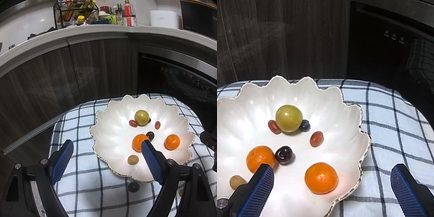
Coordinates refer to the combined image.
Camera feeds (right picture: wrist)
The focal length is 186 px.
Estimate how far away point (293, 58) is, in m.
0.602
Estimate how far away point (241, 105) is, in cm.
32.7
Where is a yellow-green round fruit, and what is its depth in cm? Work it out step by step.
Location: (289, 118)
Edges: (278, 108), (298, 128)
Span in the image = sqrt((298 - 278)**2 + (128 - 108)**2) = 28 px
Real span ~ 4.8 cm
Distance from the camera = focal length * real span / span in the image = 186 * 4.8 / 28 = 31.9 cm
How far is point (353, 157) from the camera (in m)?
0.252
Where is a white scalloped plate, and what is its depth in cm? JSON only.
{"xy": [221, 136], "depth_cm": 29.3}
